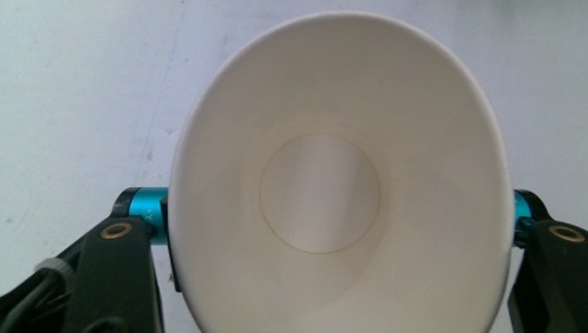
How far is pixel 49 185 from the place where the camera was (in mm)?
186

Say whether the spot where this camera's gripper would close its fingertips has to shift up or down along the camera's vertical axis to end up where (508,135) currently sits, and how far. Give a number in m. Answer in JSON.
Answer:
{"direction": "up", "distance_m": 0.025}

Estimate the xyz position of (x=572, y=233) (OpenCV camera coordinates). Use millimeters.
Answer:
(62, 15, 66)

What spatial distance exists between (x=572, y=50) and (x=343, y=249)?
20.8 centimetres

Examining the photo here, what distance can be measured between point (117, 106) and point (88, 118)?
21 millimetres

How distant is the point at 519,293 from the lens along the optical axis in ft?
0.22

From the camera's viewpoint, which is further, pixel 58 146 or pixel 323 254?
pixel 58 146

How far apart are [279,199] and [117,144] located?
0.13 metres

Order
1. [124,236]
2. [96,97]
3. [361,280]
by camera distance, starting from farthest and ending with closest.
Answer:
[96,97], [361,280], [124,236]

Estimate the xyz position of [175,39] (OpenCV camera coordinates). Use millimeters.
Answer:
(-83, -89, 211)

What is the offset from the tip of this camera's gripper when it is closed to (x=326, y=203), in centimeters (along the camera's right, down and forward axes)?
(0.3, 0.8, 0.5)

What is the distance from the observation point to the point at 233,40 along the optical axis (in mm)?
208

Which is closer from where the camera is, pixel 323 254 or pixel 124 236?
pixel 124 236

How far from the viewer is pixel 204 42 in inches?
8.21

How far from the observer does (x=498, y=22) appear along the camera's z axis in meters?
0.20

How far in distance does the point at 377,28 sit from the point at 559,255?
0.06m

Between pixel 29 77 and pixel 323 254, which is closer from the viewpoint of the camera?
pixel 323 254

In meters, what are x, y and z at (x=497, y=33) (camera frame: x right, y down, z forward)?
(0.137, -0.088, 0.199)

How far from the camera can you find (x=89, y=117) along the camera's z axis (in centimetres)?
19.8

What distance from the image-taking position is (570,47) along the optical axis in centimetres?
19.3

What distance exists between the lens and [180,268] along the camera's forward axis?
7.1 cm

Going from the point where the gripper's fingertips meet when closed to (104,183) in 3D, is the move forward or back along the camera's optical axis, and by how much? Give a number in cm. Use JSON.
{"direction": "forward", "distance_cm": 7.2}

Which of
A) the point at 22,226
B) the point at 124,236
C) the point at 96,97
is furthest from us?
the point at 96,97

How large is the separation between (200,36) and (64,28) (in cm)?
10.4

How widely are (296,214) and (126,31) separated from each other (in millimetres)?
195

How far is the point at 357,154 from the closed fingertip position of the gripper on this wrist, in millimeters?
18

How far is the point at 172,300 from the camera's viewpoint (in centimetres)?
16.3
